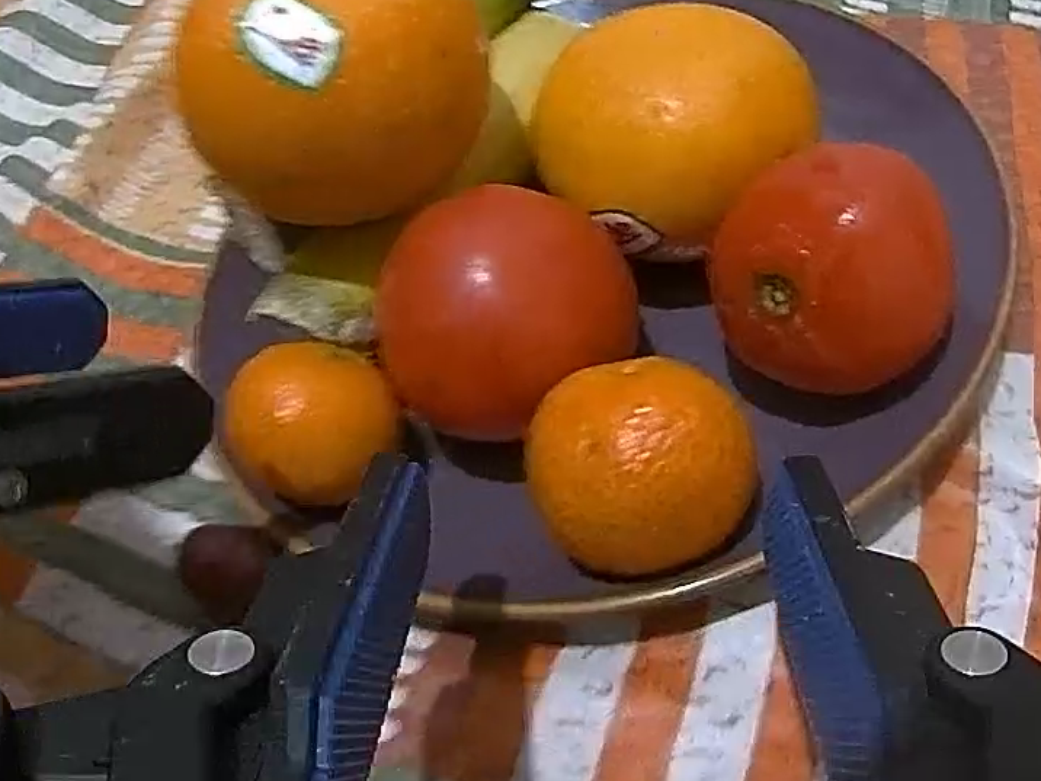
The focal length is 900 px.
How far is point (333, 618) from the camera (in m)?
0.08
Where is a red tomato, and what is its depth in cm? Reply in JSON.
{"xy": [497, 294], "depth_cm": 15.2}
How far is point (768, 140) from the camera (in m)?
0.17
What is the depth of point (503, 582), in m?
0.14
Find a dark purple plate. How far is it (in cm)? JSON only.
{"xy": [497, 563], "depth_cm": 14.9}
